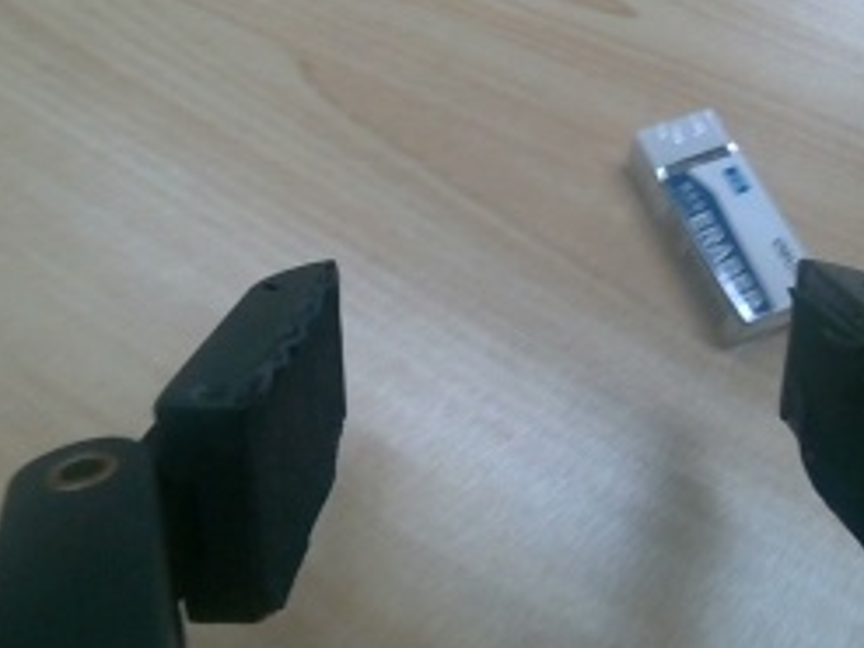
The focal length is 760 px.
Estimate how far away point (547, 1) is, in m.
0.176
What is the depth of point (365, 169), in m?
0.152
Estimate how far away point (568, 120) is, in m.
0.161
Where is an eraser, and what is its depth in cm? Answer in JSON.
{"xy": [704, 190], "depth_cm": 14.2}
